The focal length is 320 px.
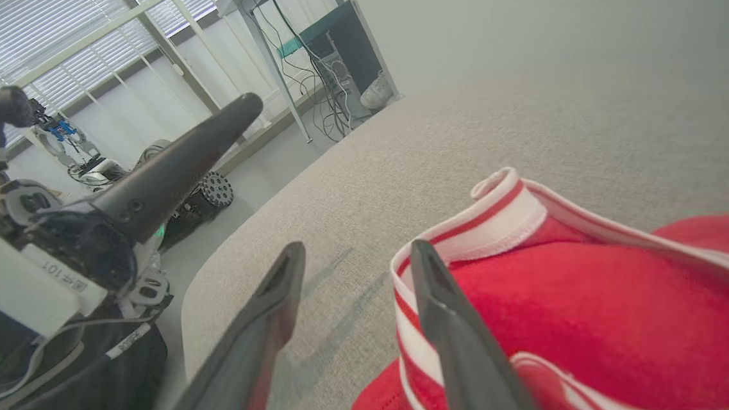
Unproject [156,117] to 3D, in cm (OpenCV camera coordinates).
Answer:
(-135.5, -56.9, 201.8)

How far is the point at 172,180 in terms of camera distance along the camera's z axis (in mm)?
123

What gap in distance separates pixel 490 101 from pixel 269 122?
2153 millimetres

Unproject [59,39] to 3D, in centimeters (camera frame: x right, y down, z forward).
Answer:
(-169.1, -92.4, 166.9)

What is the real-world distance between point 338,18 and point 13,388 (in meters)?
1.573

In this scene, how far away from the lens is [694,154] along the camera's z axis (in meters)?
0.164

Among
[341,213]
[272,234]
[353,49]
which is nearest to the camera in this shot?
[341,213]

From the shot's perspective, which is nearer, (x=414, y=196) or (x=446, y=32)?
(x=414, y=196)

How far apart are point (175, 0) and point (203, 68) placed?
396 millimetres

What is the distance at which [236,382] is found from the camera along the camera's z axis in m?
0.064

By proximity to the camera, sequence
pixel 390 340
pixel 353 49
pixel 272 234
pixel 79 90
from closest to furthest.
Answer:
pixel 390 340 → pixel 272 234 → pixel 353 49 → pixel 79 90

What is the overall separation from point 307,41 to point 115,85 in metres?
1.351

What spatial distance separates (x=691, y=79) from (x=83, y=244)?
0.357 meters

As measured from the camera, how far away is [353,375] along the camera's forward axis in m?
0.175

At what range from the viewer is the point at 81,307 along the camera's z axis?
4.06 inches

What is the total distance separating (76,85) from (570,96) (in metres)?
2.446

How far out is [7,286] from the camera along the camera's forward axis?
0.091 meters

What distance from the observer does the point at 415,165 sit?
1.062 feet

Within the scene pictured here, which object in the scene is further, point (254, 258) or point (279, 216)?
point (279, 216)

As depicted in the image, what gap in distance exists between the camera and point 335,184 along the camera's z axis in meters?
0.398

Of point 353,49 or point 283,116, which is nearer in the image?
point 353,49

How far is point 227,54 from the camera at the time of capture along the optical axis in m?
2.118

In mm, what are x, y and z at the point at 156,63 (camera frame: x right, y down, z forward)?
(-1300, -886, 1945)
